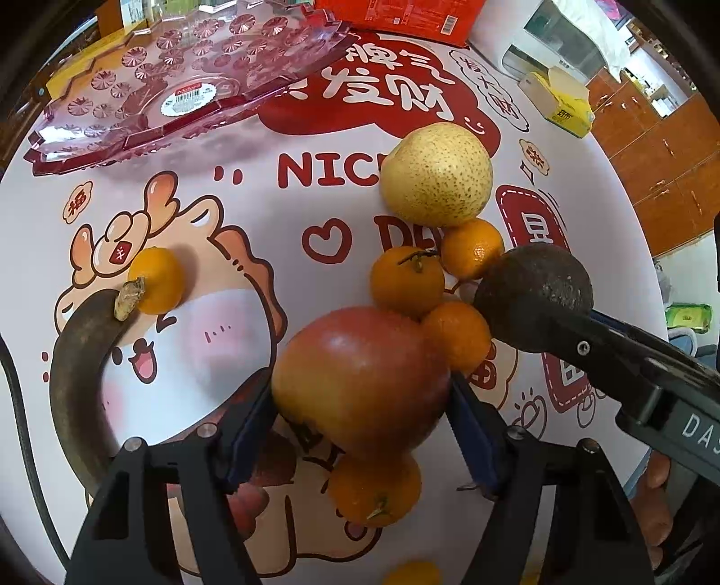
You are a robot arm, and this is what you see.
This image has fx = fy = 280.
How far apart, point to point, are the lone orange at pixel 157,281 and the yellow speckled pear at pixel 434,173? Roughly 14.2 cm
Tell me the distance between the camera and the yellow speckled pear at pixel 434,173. Roughly 11.7 cm
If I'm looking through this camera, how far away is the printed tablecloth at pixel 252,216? Roughly 15.1 cm
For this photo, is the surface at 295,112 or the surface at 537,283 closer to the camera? The surface at 537,283
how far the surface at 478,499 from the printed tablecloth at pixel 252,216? Roughly 23.5 cm
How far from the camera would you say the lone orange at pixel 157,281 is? Roughly 10.8 cm
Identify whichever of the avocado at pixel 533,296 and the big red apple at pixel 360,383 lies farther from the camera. The avocado
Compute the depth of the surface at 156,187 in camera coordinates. Roughly 14.0 cm
